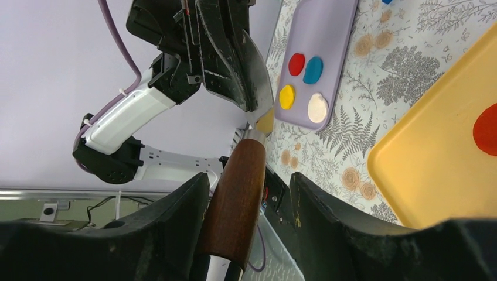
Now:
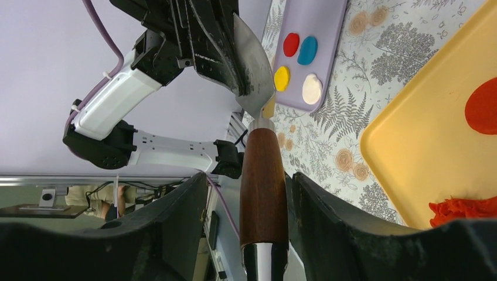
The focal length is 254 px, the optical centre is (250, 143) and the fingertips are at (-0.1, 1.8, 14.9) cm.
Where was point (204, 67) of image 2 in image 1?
[213, 83]
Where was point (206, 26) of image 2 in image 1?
[217, 43]
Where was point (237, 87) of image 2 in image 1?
[244, 102]
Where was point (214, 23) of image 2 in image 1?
[224, 41]
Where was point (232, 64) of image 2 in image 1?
[240, 80]
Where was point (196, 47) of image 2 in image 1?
[206, 64]
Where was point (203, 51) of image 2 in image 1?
[213, 68]
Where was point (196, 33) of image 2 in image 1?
[207, 50]
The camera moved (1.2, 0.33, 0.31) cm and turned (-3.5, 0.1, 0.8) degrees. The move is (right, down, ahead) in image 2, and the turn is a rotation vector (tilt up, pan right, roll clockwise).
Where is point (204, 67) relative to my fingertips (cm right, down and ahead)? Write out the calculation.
Match in image 1: (213, 83)
Lens distortion: small
With the camera's turn undone = (213, 83) rotated by (3.5, -0.1, -0.8) degrees = (211, 67)
Shift in x = 211 − 204 = 7 px, too small to triangulate
Depth ≈ 27.9 cm
Right of the camera = (x − centre x) × depth / focal length = (204 − 250) × 27.9 / 254 = -5.1 cm
Down from the camera = (y − centre y) × depth / focal length = (67 − 143) × 27.9 / 254 = -8.3 cm
Offset = (right, down, depth) − fingertips = (-5.1, -8.3, 27.9) − (-0.1, 1.8, 14.9) = (-5.0, -10.1, 13.0) cm
Would closing now pinch that exact spot? no
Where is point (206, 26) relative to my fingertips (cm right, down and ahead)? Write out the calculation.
Match in image 1: (217, 43)
Lens distortion: too large to triangulate
Depth ≈ 24.2 cm
Right of the camera = (x − centre x) × depth / focal length = (206 − 250) × 24.2 / 254 = -4.2 cm
Down from the camera = (y − centre y) × depth / focal length = (26 − 143) × 24.2 / 254 = -11.1 cm
Offset = (right, down, depth) − fingertips = (-4.2, -11.1, 24.2) − (-0.1, 1.8, 14.9) = (-4.1, -12.9, 9.3) cm
Would closing now pinch that exact spot? no
